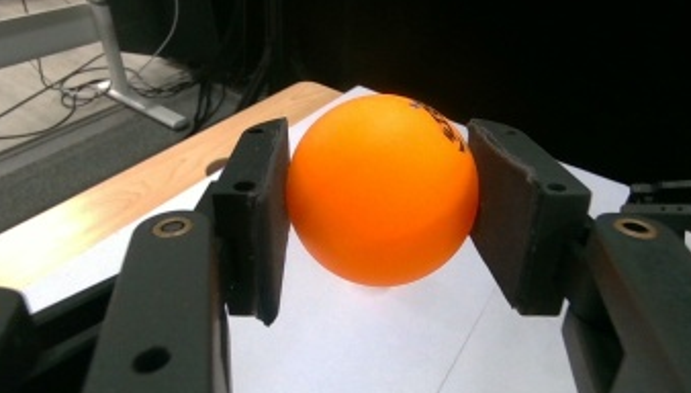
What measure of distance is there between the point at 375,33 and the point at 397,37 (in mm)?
103

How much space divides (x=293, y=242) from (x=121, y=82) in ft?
6.00

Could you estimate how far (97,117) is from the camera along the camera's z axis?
1.84m

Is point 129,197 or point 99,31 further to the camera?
point 99,31

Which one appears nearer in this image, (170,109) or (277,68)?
(277,68)

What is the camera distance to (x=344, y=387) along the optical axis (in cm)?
30.1

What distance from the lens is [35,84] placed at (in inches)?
79.97

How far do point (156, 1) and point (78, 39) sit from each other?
337 millimetres

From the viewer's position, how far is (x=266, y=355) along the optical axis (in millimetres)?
315

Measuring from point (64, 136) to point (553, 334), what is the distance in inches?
74.86

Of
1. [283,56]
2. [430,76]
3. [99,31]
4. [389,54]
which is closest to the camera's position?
[430,76]

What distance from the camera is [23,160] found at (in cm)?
158.6

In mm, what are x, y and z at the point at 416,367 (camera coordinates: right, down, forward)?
(51, 122, 317)

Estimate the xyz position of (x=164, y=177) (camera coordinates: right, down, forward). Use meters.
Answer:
(-0.203, -0.022, 0.500)

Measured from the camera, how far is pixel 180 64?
7.524ft

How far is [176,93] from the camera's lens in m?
2.06

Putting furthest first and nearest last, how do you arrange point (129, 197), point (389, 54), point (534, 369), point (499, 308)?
1. point (389, 54)
2. point (129, 197)
3. point (499, 308)
4. point (534, 369)

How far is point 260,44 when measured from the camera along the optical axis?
5.780 feet

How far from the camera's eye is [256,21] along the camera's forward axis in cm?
169.5

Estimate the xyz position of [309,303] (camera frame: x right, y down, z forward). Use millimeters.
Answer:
(-28, 85, 352)

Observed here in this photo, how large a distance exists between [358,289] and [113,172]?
1468mm

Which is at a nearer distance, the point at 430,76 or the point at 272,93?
the point at 430,76

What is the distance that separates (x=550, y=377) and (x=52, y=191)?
1609 mm
